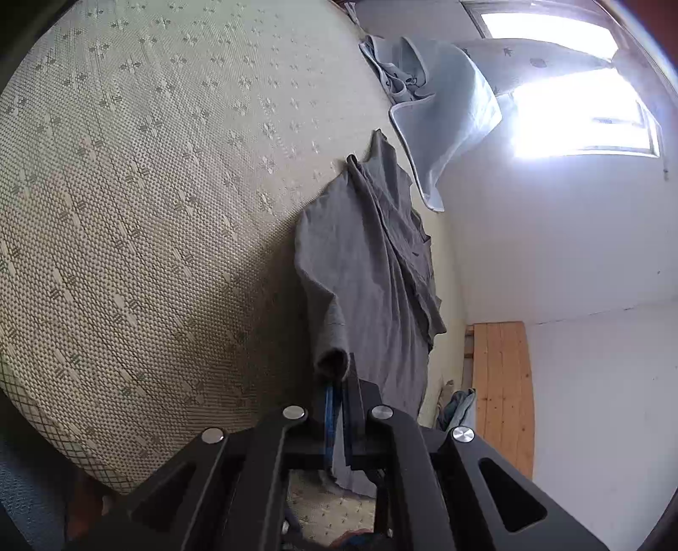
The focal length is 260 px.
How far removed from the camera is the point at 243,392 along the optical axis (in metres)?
0.161

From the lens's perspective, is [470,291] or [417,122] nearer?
[417,122]

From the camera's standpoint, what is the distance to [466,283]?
1351mm

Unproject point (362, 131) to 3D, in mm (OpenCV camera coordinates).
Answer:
(50, -277, 383)

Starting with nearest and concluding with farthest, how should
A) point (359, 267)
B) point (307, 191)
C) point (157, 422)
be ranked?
1. point (157, 422)
2. point (307, 191)
3. point (359, 267)

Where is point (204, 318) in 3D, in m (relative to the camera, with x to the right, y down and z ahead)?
(-0.078, 0.015, 0.144)

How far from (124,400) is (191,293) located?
0.244 feet

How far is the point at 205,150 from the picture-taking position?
0.147 metres

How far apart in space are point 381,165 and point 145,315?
0.411m

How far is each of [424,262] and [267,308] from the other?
0.427m

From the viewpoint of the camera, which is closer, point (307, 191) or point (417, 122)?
point (307, 191)

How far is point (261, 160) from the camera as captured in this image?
19.3 centimetres

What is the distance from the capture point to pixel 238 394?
157 millimetres

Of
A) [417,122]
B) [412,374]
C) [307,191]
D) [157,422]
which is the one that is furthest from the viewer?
[417,122]

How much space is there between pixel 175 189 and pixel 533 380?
5.429ft

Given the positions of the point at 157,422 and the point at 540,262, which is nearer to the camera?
the point at 157,422

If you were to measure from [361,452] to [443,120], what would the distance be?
90.5cm

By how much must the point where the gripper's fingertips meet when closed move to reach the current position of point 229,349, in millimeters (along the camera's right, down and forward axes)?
(-67, 1, 26)

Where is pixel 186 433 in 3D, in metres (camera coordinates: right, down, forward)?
(-0.086, 0.082, 0.118)

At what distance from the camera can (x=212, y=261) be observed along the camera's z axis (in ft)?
0.501

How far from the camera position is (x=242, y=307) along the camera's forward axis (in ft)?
0.555

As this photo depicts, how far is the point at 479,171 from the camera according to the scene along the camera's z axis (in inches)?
39.75

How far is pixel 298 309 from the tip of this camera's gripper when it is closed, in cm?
9.5

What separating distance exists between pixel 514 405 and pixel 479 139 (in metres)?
1.256

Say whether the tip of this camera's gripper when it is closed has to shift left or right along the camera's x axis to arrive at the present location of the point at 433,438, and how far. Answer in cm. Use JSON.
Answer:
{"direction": "right", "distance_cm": 3.0}

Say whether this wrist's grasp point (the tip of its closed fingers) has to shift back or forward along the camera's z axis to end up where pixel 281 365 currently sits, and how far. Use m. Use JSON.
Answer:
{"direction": "forward", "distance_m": 0.063}

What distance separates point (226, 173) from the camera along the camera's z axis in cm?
16.4
